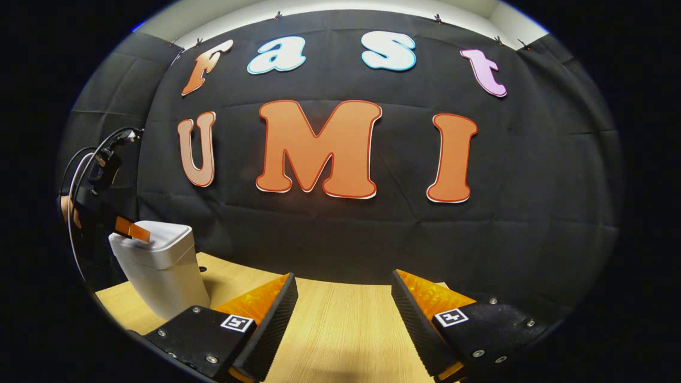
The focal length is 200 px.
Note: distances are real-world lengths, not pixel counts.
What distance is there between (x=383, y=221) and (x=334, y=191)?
0.171 meters

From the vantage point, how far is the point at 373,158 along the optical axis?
1.640 feet

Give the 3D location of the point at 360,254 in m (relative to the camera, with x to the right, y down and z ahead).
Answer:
(0.061, 0.222, 0.567)

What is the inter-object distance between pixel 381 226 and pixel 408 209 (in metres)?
0.097

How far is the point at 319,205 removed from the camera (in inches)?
21.16

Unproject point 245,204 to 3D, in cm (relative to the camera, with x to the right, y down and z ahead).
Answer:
(-30.4, 4.8, 56.4)

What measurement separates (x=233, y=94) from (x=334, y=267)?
29.85 inches

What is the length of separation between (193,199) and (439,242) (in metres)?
0.901

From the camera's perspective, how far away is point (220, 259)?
63.8 centimetres

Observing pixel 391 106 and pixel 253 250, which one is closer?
pixel 391 106

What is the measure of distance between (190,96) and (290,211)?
2.317ft

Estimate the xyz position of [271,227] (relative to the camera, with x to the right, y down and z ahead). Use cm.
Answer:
(-22.0, 13.2, 57.3)

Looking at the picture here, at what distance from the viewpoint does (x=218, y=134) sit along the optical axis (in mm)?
534

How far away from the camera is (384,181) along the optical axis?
1.674ft

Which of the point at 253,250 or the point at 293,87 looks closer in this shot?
the point at 293,87

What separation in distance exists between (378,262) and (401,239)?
0.114 meters

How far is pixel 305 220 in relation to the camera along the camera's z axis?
0.553 metres

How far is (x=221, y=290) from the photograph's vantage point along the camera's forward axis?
0.448 m

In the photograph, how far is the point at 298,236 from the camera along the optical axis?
0.569m

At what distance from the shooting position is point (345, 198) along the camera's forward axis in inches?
20.73
